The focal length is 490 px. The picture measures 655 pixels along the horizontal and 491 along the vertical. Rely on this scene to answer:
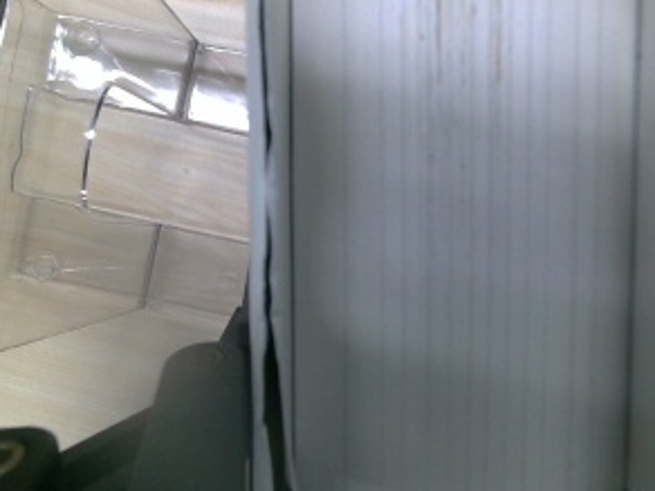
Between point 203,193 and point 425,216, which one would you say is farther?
point 203,193

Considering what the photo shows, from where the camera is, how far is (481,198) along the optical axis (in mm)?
63

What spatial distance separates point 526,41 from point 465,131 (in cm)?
1.4

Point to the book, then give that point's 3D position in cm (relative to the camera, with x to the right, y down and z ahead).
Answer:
(463, 238), at (1.8, -0.1, 6.4)

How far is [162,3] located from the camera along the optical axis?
0.24 meters

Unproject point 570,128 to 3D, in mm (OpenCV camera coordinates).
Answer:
(32, -15, 61)

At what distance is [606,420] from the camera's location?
62 millimetres

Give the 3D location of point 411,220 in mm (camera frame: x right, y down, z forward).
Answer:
(11, -3, 65)

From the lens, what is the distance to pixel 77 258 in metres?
0.27

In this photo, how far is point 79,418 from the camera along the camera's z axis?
276mm

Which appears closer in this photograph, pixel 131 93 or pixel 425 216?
pixel 425 216

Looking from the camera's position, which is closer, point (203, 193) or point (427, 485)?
point (427, 485)

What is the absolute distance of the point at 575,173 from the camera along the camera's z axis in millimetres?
62

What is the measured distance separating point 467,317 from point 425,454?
20 millimetres

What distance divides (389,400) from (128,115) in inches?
9.63

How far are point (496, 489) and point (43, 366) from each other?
278mm

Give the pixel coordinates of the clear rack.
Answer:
[79,191]

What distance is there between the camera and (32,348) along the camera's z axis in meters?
0.28

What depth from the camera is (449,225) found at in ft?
0.21
